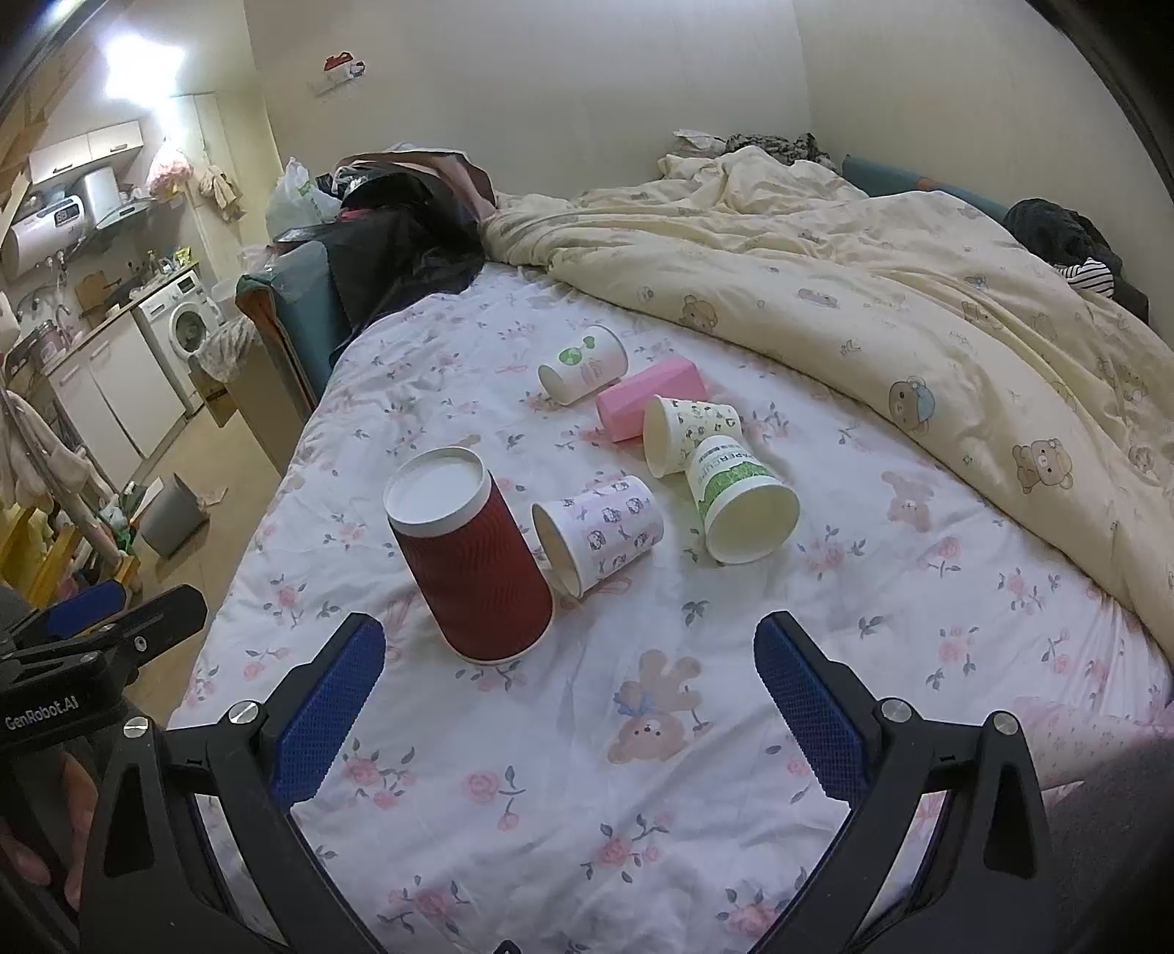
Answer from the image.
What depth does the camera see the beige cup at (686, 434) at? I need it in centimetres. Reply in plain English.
The camera sees the beige cup at (686, 434) at a depth of 34 centimetres.
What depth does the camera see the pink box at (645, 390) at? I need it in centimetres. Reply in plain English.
The camera sees the pink box at (645, 390) at a depth of 40 centimetres.
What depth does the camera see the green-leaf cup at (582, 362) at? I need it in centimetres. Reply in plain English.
The camera sees the green-leaf cup at (582, 362) at a depth of 45 centimetres.
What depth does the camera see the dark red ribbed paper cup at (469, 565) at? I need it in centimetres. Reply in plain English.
The camera sees the dark red ribbed paper cup at (469, 565) at a depth of 23 centimetres.
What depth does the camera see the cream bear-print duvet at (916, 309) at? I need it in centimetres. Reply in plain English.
The camera sees the cream bear-print duvet at (916, 309) at a depth of 40 centimetres.
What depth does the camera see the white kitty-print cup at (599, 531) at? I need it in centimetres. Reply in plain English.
The camera sees the white kitty-print cup at (599, 531) at a depth of 28 centimetres.
